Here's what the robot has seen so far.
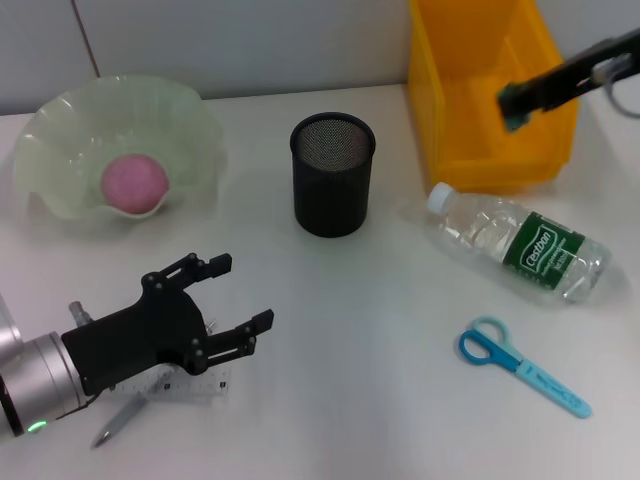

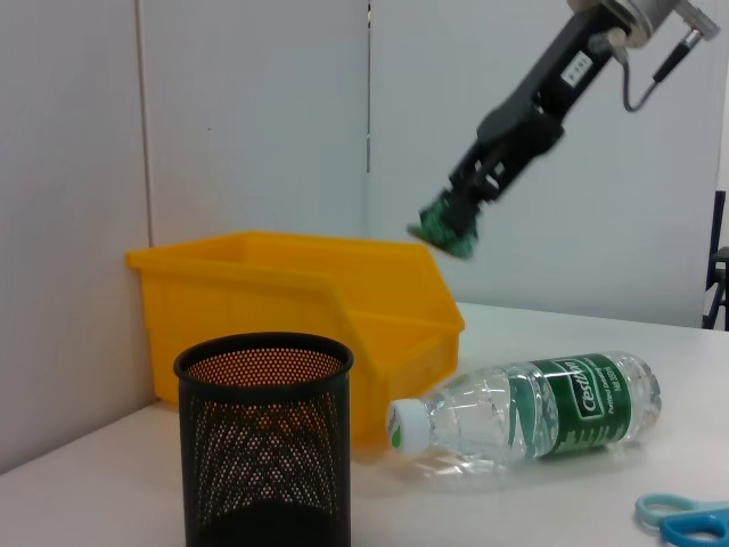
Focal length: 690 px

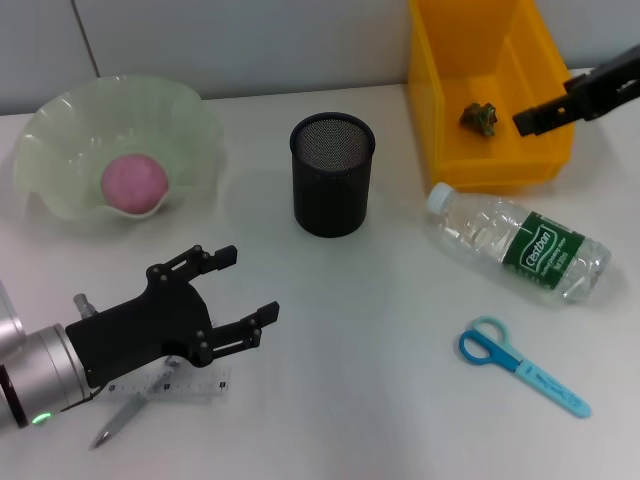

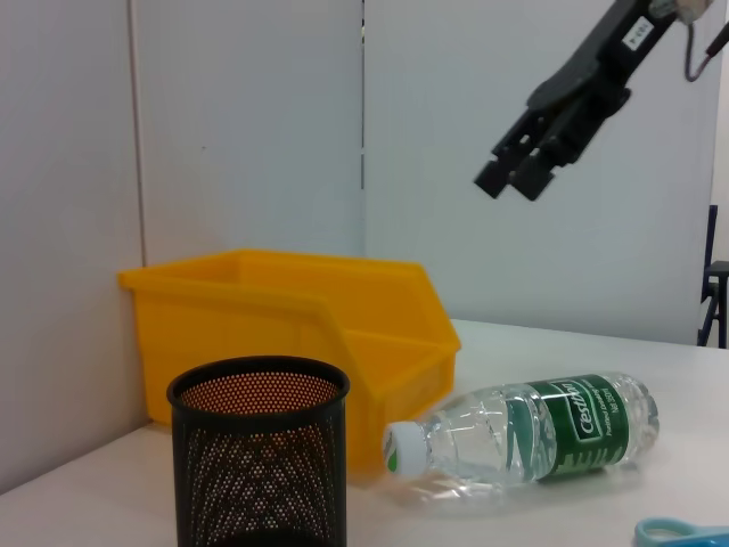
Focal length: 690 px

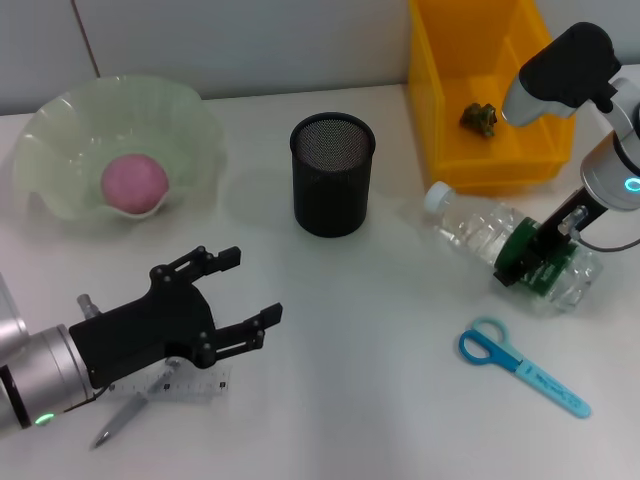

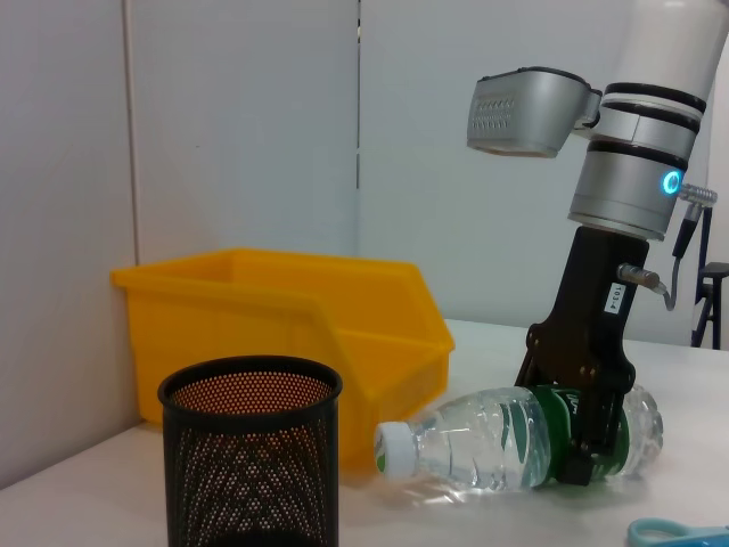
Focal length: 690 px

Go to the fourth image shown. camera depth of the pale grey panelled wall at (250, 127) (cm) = 65.6
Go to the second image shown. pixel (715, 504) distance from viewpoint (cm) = 38.3
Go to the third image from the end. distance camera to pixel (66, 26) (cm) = 45.8
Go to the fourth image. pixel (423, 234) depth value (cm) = 88.1
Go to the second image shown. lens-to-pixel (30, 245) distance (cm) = 44.8
